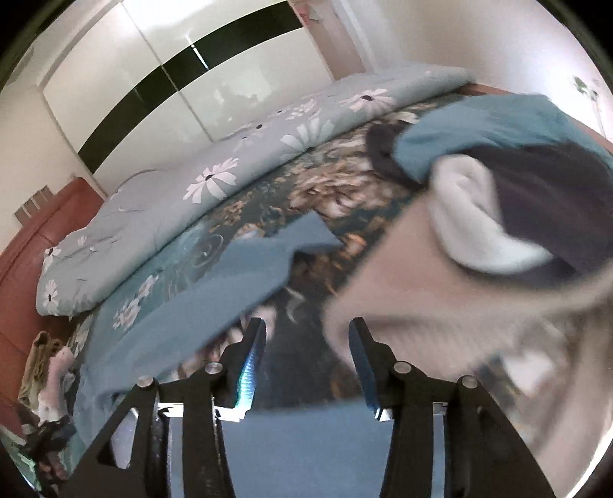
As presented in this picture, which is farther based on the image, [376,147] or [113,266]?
[113,266]

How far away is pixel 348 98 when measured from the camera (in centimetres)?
53.0

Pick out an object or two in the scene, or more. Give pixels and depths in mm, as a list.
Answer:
- folded daisy-print duvet (238, 160): 563 mm

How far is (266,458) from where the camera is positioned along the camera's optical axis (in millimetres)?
146

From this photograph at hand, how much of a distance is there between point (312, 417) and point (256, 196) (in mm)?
438

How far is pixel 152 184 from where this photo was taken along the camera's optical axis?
1177mm

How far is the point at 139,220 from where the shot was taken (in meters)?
0.77

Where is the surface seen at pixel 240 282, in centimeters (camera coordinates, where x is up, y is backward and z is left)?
(-2.5, -30.4, 8.5)

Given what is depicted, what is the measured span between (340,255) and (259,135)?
62.9 centimetres

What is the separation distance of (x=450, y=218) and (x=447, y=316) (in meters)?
0.07

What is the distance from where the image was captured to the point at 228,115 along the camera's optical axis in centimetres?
143.2

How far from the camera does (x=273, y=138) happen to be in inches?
21.63

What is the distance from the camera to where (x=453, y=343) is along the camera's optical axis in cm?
13.8

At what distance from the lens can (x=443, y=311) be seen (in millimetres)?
141

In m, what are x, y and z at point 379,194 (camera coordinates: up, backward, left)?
(0.095, -0.303, -0.102)

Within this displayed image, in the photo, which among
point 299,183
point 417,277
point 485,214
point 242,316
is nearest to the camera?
point 485,214

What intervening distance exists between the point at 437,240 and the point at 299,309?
0.15 metres

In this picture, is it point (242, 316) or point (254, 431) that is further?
point (242, 316)
